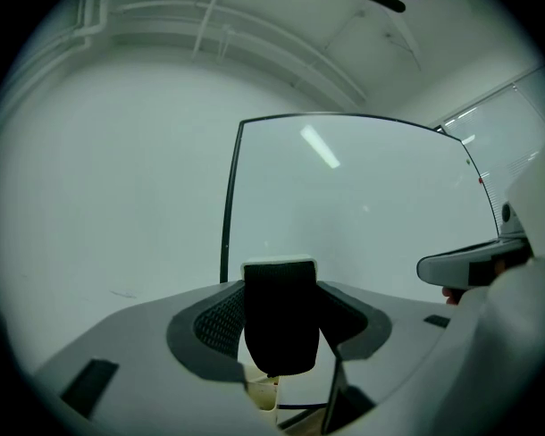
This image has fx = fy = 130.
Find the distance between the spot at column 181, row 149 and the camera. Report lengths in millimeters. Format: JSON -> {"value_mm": 592}
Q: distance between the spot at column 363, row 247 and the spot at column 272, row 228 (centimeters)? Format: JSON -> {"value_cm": 21.1}
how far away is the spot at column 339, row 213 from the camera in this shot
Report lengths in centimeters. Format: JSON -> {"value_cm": 29.1}
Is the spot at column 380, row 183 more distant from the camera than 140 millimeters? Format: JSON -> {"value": true}
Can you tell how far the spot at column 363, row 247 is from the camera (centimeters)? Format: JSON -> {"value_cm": 25.9}
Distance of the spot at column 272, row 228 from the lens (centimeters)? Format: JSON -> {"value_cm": 30.8}
